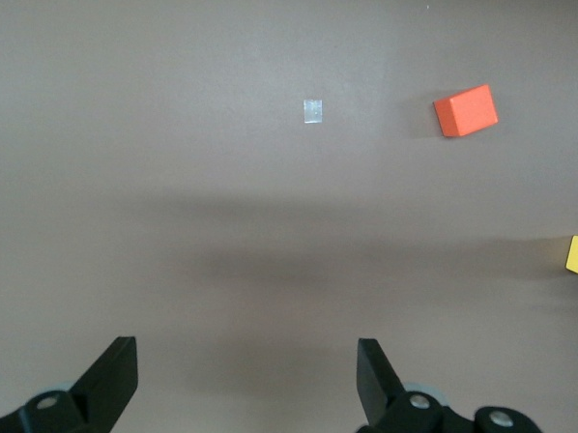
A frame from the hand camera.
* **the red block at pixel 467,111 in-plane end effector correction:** right by 24.9 cm, then up by 15.0 cm
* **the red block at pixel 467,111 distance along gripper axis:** 30.5 cm
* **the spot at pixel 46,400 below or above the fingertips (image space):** below
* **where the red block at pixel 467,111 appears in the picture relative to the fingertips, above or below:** above
